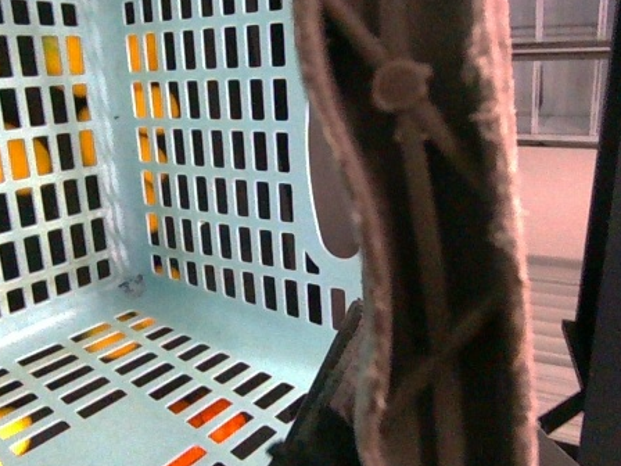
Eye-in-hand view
**Farther one, the point at [261, 58] or the point at [115, 325]? Tell me briefly.**
The point at [115, 325], it's more distant.

**Estimate, in the real 3D scene, the distance from the point at [229, 443] to the point at [261, 58]. Tell me briefly.**
The distance is about 19.2 cm.

**What's the distance from my viewpoint to the point at [6, 156]? Tell me briefly.**
Maybe 30.3 cm.

**The point at [261, 63] is how far from the point at [186, 223]? Tell me briefly.**
The distance is about 11.2 cm.

**How far does the point at [54, 158] lie from the point of view of this shot? Tell me briefly.**
Estimated at 32.6 cm.

**camera to the point at [186, 223] distance pls
Tell me briefly.**
34.5 cm, roughly.

**Could you estimate how far the point at [229, 443] is from the camera? Tell me briefly.**
The depth is 26.5 cm.

